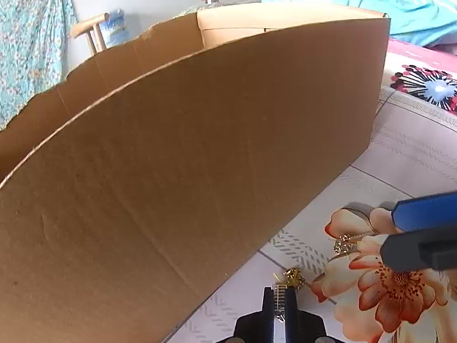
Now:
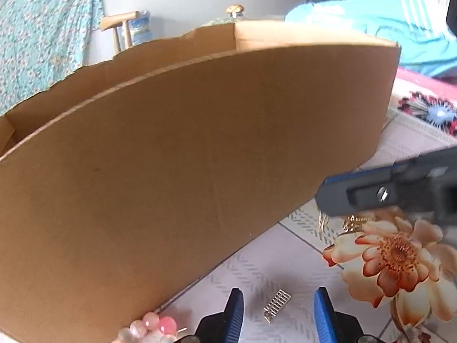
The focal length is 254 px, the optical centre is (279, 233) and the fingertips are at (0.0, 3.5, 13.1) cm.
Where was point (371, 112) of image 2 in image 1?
[363, 98]
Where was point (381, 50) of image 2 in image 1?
[367, 24]
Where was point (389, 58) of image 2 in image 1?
[377, 32]
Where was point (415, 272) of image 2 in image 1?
[420, 296]
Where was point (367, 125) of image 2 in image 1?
[360, 114]
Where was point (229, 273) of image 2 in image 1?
[207, 320]
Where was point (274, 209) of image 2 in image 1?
[254, 235]
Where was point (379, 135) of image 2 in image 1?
[372, 122]
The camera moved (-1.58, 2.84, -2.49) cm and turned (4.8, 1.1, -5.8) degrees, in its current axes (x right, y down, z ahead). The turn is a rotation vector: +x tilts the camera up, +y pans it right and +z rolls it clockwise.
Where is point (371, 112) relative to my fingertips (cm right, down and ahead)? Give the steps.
Same point in image 1: (363, 98)
Lens distortion: too large to triangulate
Depth by eye: about 16.6 cm
Right of the camera: about 6.9 cm
Down from the camera: about -9.0 cm
Offset = (right, down, depth) - fingertips = (6.9, -9.0, 16.6) - (0.0, 3.5, 13.1) = (6.9, -12.5, 3.5) cm
Between the fingers? no
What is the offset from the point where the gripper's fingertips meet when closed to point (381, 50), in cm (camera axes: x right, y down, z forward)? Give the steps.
Same point in image 1: (367, 24)
Lens distortion: too large to triangulate
Depth by eye: about 12.2 cm
Right of the camera: about 6.6 cm
Down from the camera: about -11.7 cm
Offset = (right, down, depth) - fingertips = (6.6, -11.7, 12.2) - (0.0, 3.5, 13.1) = (6.6, -15.2, -0.9) cm
Between the fingers? no
